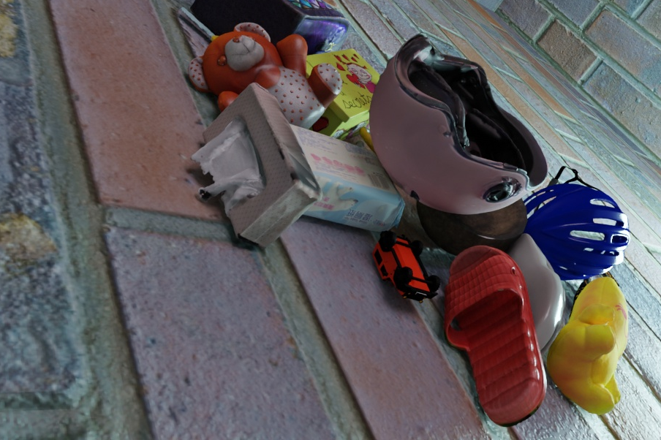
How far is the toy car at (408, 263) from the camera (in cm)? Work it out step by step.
Edge pixels: (385, 231), (420, 302)
Real size ≈ 9.2 cm
Size in pixels = sqrt((420 - 385)^2 + (302 - 231)^2) = 79 px
Focal length ≈ 670 px
Distance = focal length * real size / size in pixels = 670 * 9.2 / 79 = 78.0 cm
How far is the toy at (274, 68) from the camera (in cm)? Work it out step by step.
Edge pixels: (191, 59), (341, 92)
Real size ≈ 20.0 cm
Size in pixels = sqrt((341 - 191)^2 + (92 - 59)^2) = 154 px
Distance = focal length * real size / size in pixels = 670 * 20.0 / 154 = 87.0 cm
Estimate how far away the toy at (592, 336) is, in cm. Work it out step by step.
Edge pixels: (606, 275), (590, 413)
Real size ≈ 18.2 cm
Size in pixels = sqrt((606 - 590)^2 + (413 - 275)^2) = 139 px
Distance = focal length * real size / size in pixels = 670 * 18.2 / 139 = 87.7 cm
